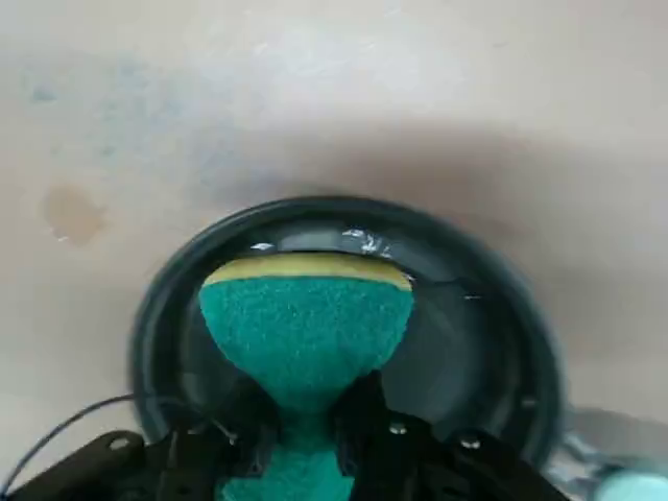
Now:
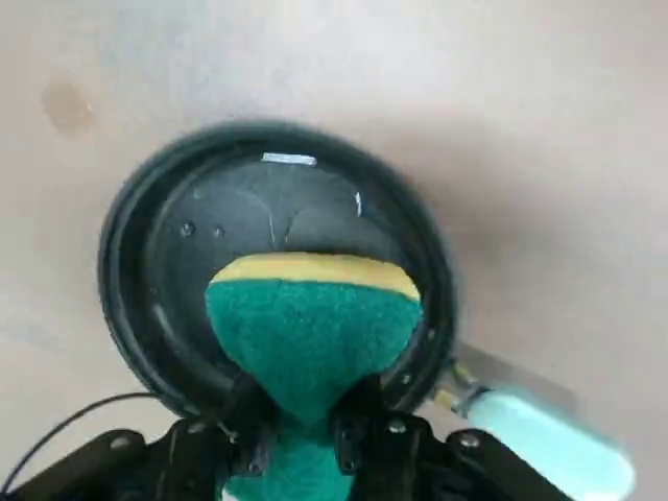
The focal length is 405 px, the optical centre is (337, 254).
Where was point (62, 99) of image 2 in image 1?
[64, 207]
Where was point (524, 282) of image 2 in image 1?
[630, 320]
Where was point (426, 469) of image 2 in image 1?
on the gripper
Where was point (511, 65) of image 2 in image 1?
[572, 72]
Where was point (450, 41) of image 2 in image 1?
[491, 59]
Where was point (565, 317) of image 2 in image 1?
out of view
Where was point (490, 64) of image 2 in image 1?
[544, 76]
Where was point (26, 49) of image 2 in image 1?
[20, 162]
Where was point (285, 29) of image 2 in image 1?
[294, 85]
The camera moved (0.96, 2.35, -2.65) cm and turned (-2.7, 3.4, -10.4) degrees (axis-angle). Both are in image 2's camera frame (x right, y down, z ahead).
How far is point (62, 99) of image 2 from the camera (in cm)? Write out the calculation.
Same point in image 1: (64, 207)
Lens distortion: small
Corrected for the turn = (64, 207) rotated by (2.7, -3.4, 10.4) degrees = (40, 132)
Disparity in y = 132 - 99 = 33 px
Pixels from centre = 132 - 254 = -122 px
Depth = (focal length * move down - pixels from centre * move ahead) / disparity = (405 * 2.35 - (-122) * (-2.65)) / 33 = (951.75 - 323.3) / 33 = 628.45 / 33 = 19.0 cm
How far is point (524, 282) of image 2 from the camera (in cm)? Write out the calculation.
Same point in image 1: (630, 320)
Lens distortion: small
Corrected for the turn = (630, 320) rotated by (2.7, -3.4, 10.4) degrees = (579, 346)
Disparity in y = 346 - 282 = 64 px
Pixels from centre = 346 - 254 = 92 px
Depth = (focal length * move down - pixels from centre * move ahead) / disparity = (405 * 2.35 - 92 * (-2.65)) / 64 = (951.75 - (-243.8)) / 64 = 1195.55 / 64 = 18.7 cm
